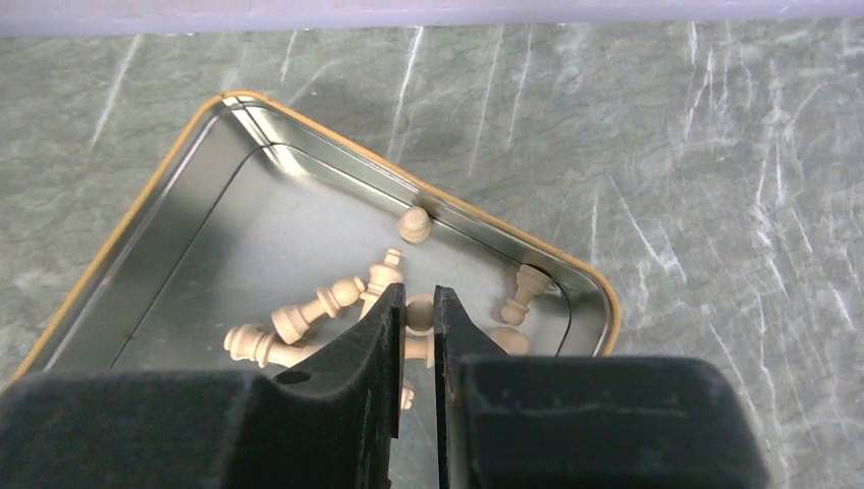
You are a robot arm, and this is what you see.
Query: Any idea how wide the small light tan wooden pawn at x=415, y=223 is? In centimetres, please.
Result: 1.7
Query: Estimate depth: the half-hidden tan pawn at x=292, y=318. In centimetres, please.
Result: 19.6
